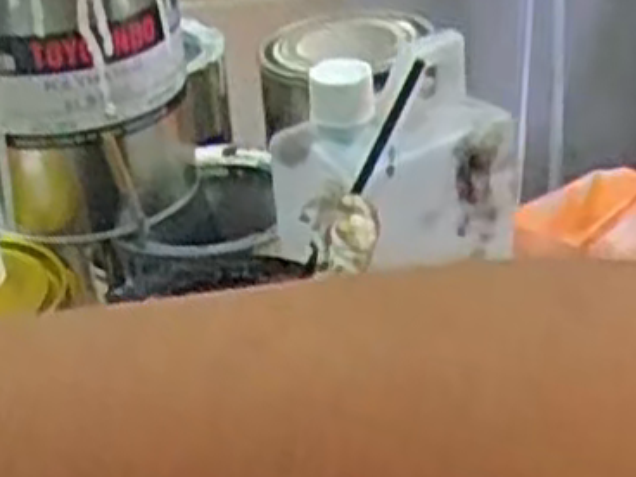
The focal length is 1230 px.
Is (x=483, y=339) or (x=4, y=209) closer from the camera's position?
(x=483, y=339)

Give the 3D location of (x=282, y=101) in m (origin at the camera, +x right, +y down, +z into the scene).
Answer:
(-0.021, -0.082, 0.731)

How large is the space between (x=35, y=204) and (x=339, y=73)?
160 millimetres

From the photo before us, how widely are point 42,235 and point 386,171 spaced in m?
0.164

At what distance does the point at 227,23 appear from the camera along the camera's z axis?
85.42 inches

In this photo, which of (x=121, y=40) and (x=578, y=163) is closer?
(x=121, y=40)

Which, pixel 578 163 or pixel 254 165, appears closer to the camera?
pixel 254 165

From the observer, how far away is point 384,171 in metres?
0.493

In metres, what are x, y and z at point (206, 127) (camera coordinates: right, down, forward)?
(-0.070, -0.070, 0.766)

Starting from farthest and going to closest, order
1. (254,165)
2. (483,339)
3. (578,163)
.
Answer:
1. (578,163)
2. (254,165)
3. (483,339)

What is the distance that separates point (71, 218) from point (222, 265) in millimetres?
77

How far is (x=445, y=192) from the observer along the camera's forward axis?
51.8 centimetres

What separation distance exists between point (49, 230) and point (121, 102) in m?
0.073

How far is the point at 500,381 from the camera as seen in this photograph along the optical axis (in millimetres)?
216

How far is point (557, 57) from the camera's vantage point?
2350 mm

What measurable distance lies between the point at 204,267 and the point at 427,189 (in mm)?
101

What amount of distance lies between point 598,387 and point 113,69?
34.4 cm

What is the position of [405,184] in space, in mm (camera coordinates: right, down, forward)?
(35, -22, 501)

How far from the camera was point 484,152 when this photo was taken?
524mm

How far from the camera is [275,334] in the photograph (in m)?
0.200

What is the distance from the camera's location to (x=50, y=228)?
22.11 inches

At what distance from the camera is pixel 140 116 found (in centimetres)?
54.4

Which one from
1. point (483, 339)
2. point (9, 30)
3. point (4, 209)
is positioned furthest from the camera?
point (4, 209)
